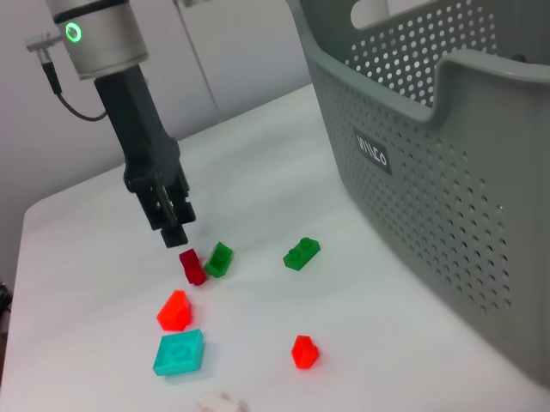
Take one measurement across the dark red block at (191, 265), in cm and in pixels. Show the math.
Actual span: about 3.4 cm
Edge pixels: (186, 251), (199, 285)
Span in the image = sqrt((199 - 186)^2 + (285 - 251)^2) = 36 px
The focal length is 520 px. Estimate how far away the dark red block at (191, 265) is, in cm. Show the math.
Distance = focal length * actual span / span in the image = 520 * 3.4 / 36 = 49.1 cm
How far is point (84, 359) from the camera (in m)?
0.433
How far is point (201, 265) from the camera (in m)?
0.489
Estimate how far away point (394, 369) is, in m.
0.333
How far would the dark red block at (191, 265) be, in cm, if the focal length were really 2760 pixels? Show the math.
Distance = focal length * actual span / span in the image = 2760 * 3.4 / 36 = 260.7 cm
